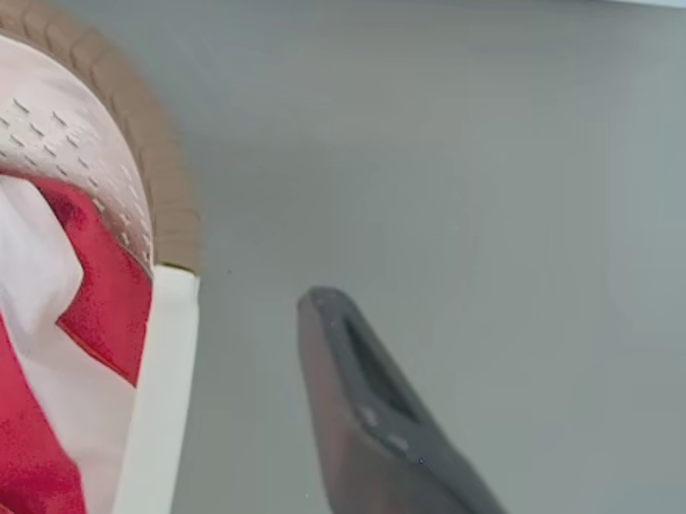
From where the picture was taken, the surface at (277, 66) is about 310 mm away.
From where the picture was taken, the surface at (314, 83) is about 309 mm away.
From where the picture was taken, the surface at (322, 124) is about 308 mm away.
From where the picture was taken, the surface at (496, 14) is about 315 mm away.
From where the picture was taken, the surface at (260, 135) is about 306 mm away.
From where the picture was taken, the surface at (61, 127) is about 199 mm away.
